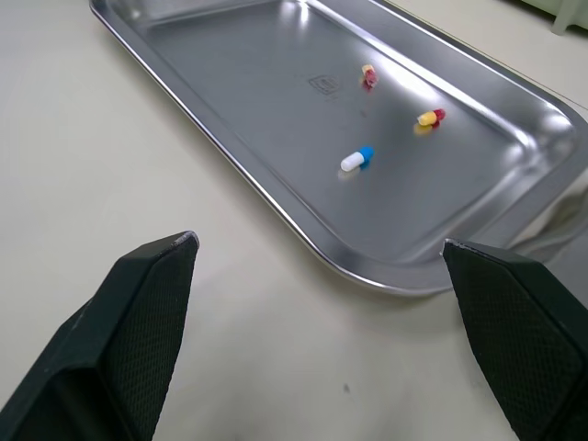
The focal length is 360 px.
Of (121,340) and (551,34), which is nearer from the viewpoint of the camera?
(121,340)

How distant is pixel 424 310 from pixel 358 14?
265 millimetres

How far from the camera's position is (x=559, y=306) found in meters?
0.064

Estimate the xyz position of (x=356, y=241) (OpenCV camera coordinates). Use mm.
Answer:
(30, 8, 170)

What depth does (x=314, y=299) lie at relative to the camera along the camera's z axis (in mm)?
147

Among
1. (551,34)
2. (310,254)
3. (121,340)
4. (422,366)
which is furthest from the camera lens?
(551,34)

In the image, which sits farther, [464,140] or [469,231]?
[464,140]

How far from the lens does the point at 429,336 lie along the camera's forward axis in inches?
5.61

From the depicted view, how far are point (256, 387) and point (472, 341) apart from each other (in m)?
0.072

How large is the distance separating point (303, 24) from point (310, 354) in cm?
27.9

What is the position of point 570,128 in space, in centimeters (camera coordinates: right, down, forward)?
(17.6, -6.1, 22.3)

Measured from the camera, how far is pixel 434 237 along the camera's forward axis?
180 millimetres

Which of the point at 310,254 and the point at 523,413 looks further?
the point at 310,254

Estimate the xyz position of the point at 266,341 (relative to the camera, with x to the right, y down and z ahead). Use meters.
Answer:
(-0.010, 0.044, 0.134)

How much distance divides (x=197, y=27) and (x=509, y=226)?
0.258 meters

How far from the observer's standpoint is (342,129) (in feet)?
0.735

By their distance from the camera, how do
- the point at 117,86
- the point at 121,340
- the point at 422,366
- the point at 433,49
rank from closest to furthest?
the point at 121,340 < the point at 422,366 < the point at 117,86 < the point at 433,49

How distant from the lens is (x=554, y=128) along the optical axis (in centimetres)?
22.9

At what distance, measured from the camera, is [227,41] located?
26.9 centimetres

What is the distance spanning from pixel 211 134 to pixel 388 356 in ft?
0.416

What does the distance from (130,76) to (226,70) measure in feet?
0.203

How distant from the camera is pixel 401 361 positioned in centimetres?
13.5

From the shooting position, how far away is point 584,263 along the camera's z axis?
17.1cm
